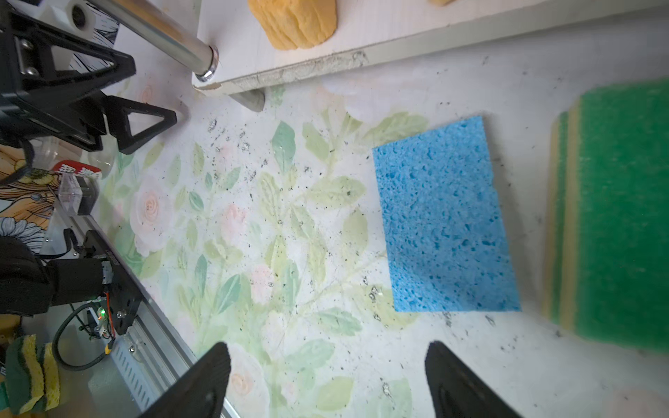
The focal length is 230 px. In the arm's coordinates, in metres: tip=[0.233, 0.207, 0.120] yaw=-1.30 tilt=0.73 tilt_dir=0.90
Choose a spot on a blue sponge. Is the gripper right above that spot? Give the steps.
Blue sponge: at (449, 263)
Where the gripper would land: (388, 300)
Error right in the picture: about 0.046 m
Error up in the picture: about 0.030 m
Picture right, in the arm's axes = (cos(yaw), sin(yaw)) = (cos(-1.30), sin(-1.30)) = (0.267, -0.964)
Picture up, in the arm's axes = (-sin(yaw), cos(yaw)) = (0.964, 0.267)
Move = error right * picture right + error up * picture up = 0.046 * (0.267, -0.964) + 0.030 * (0.964, 0.267) = (0.041, -0.036) m
Goal = tip + move = (0.233, 0.207) + (0.041, -0.036) = (0.274, 0.171) m
Distance to move = sqrt(0.041^2 + (-0.036)^2) = 0.055 m
Lined up (within 0.02 m)? 0.055 >= 0.02, so no
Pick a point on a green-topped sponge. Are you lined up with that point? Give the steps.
Green-topped sponge: at (598, 303)
Where the gripper would land: (388, 300)
Error right in the picture: about 0.105 m
Error up in the picture: about 0.016 m
Picture right, in the arm's axes = (cos(yaw), sin(yaw)) = (cos(-1.30), sin(-1.30)) = (0.267, -0.964)
Picture up, in the arm's axes = (-sin(yaw), cos(yaw)) = (0.964, 0.267)
Move = error right * picture right + error up * picture up = 0.105 * (0.267, -0.964) + 0.016 * (0.964, 0.267) = (0.043, -0.097) m
Goal = tip + move = (0.233, 0.207) + (0.043, -0.097) = (0.276, 0.110) m
Distance to move = sqrt(0.043^2 + (-0.097)^2) = 0.106 m
Lined up (within 0.02 m)? 0.106 >= 0.02, so no
